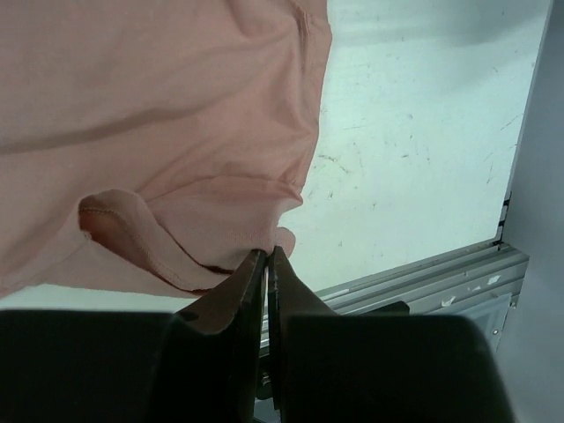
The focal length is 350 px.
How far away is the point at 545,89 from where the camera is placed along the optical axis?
1.174 ft

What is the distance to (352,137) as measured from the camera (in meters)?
0.30

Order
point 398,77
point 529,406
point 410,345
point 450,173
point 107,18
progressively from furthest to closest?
point 529,406, point 450,173, point 398,77, point 107,18, point 410,345

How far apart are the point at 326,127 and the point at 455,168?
0.16 m

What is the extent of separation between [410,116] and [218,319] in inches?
11.56

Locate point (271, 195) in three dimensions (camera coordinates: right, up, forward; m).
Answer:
(-0.008, 0.017, 0.270)

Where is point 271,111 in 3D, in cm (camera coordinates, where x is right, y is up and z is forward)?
(-0.8, 8.0, 26.1)

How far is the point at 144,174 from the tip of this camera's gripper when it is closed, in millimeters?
148

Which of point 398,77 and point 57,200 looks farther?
point 398,77

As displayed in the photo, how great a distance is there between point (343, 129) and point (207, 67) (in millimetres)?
123

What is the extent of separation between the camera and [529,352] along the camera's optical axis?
1.638ft

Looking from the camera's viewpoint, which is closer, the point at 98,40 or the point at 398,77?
the point at 98,40

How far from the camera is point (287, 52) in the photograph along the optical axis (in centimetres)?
24.6

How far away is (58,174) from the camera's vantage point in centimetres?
23.5

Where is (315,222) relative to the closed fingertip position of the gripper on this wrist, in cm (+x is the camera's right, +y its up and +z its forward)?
(3.7, 1.1, 17.6)

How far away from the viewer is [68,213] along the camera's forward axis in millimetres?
242

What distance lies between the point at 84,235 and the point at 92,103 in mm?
87

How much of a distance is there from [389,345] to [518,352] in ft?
2.06

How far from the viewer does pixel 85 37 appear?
20.8 centimetres

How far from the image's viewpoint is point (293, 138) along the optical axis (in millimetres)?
268

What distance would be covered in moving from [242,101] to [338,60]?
0.277ft

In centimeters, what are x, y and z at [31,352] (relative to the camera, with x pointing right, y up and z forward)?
(-2.3, -1.3, 3.1)

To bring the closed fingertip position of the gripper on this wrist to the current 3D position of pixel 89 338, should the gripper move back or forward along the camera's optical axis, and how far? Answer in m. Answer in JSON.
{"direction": "back", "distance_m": 0.117}

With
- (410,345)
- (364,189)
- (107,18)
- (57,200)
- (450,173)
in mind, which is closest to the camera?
(410,345)

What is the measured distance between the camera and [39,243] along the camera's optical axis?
24.3cm

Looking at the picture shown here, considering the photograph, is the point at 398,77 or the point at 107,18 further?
the point at 398,77

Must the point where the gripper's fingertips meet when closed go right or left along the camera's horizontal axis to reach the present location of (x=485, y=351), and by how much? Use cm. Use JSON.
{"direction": "right", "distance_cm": 2.6}
